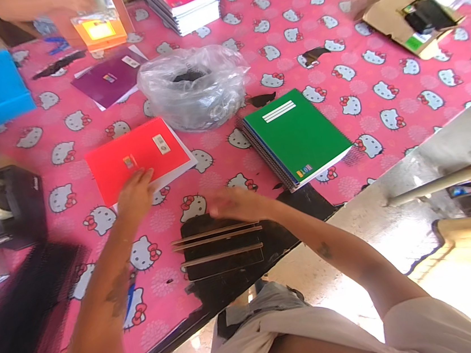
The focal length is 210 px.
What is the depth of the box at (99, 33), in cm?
81.6
